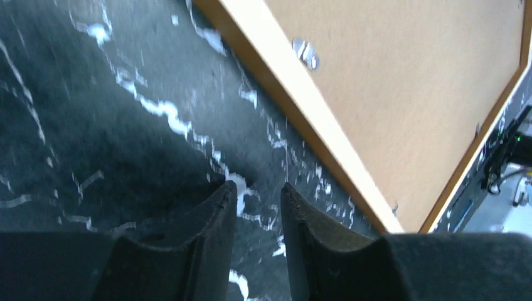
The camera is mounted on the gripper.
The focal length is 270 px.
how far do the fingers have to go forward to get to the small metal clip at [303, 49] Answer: For the fingertips to be even with the small metal clip at [303, 49], the arm must advance 0.056 m.
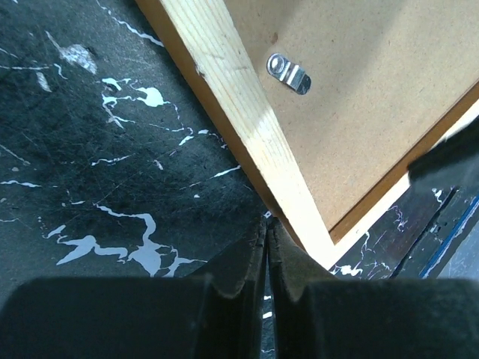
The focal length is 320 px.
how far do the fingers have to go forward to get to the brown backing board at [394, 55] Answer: For the fingertips to be even with the brown backing board at [394, 55], the arm must advance 0.057 m.
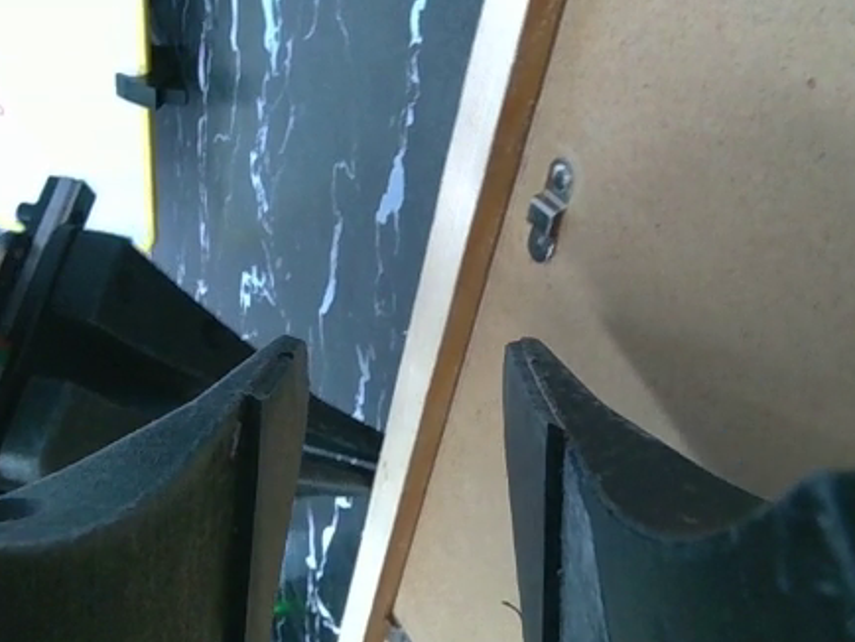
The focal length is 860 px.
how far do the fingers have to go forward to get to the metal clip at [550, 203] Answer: For the fingertips to be even with the metal clip at [550, 203], the arm must advance 0.034 m.
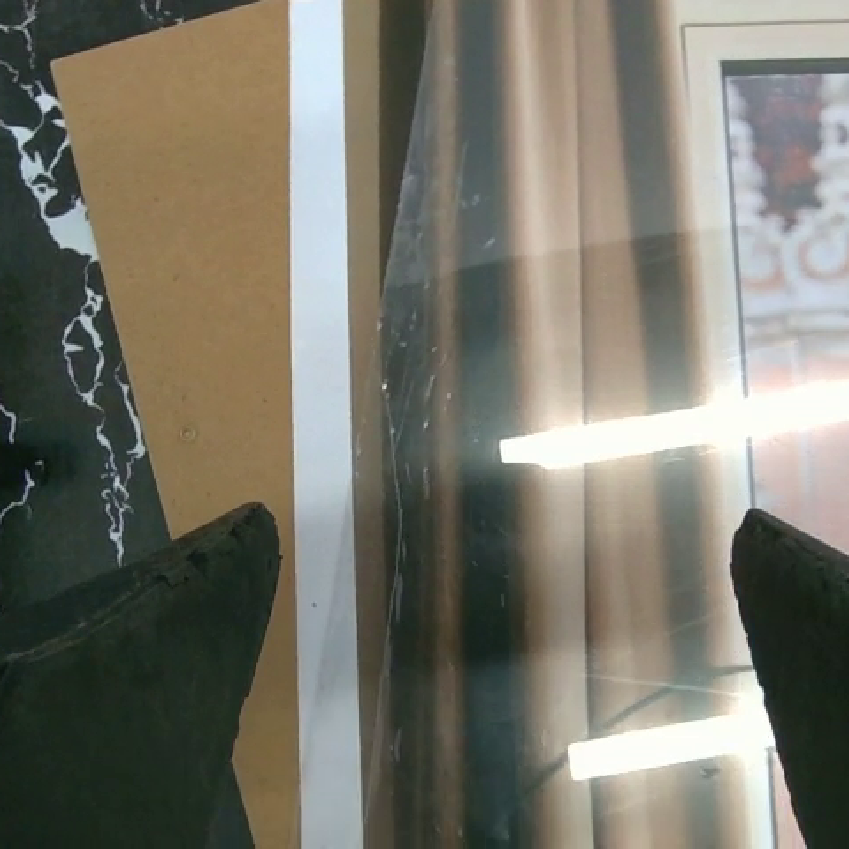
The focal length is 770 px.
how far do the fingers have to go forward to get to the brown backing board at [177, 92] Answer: For the fingertips to be even with the brown backing board at [177, 92], the arm must advance 0.143 m.
